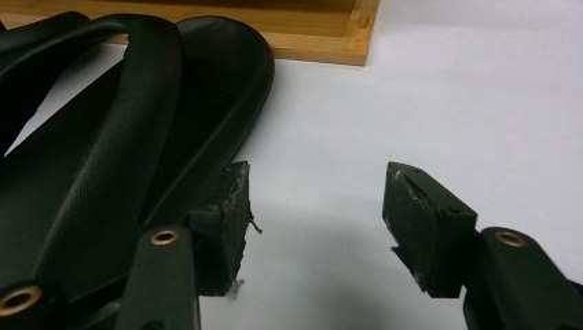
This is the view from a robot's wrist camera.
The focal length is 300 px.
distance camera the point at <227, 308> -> The point at <227, 308> sits about 0.126 meters away.
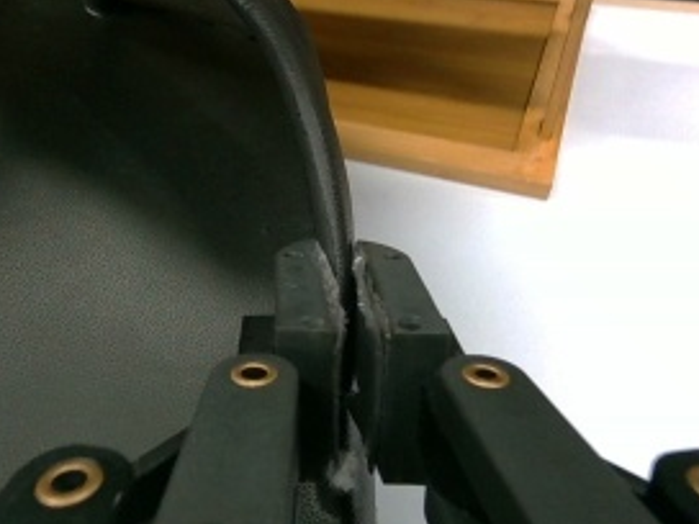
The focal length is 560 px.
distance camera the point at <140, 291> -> The point at <140, 291> sits about 0.152 meters away.
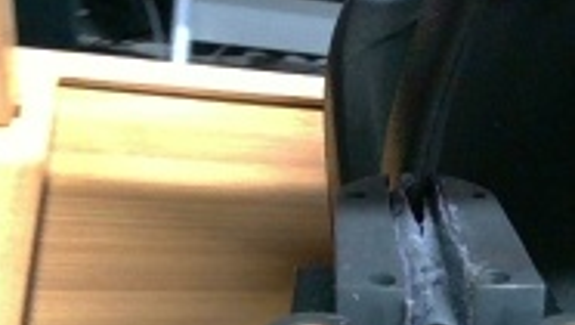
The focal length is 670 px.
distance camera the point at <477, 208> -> The point at <477, 208> sits about 0.096 meters away.
